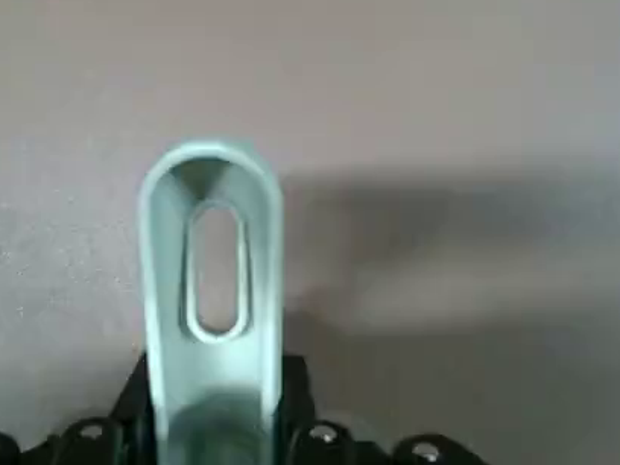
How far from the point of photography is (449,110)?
0.742 feet

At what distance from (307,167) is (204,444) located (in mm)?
115

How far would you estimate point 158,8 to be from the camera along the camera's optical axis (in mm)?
219

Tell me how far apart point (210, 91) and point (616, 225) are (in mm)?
160

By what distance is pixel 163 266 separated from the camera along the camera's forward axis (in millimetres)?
126

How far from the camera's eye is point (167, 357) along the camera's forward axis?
0.423ft

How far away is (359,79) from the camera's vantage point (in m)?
0.224

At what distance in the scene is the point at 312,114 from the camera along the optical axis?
22.3cm

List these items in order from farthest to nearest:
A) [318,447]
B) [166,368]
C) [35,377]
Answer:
[35,377] → [166,368] → [318,447]

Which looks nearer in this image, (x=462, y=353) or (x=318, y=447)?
(x=318, y=447)

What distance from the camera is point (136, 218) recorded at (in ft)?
0.714

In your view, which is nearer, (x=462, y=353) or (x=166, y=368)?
(x=166, y=368)

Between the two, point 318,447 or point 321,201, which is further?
point 321,201

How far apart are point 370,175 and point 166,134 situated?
0.258 ft

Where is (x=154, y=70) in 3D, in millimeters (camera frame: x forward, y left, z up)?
(219, 60, 62)

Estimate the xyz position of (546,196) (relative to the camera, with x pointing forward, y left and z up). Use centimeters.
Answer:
(22.8, -8.8, 1.4)

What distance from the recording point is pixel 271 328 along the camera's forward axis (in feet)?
0.408

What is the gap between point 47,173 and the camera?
21.5 cm

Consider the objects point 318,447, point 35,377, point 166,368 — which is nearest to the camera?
point 318,447

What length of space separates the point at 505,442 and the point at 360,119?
13.0 centimetres

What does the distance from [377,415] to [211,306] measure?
0.238 ft

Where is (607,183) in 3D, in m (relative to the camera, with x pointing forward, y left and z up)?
(0.229, -0.111, 0.019)

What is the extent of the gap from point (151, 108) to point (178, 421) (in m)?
0.129
